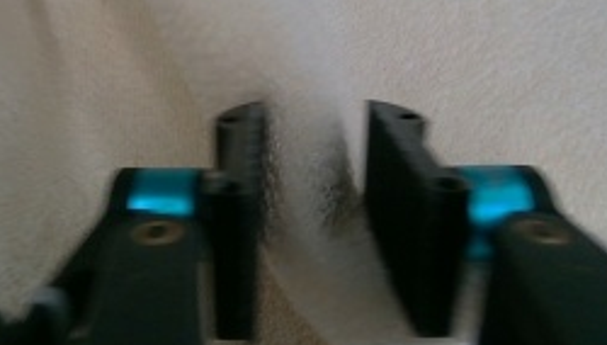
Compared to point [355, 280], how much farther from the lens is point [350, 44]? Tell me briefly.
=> Around 4.1 centimetres, I think.
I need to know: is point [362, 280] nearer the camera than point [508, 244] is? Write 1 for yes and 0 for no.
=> 0
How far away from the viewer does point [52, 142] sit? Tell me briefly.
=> Depth: 13.2 centimetres.
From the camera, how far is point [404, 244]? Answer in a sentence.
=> It's roughly 8.8 centimetres from the lens.
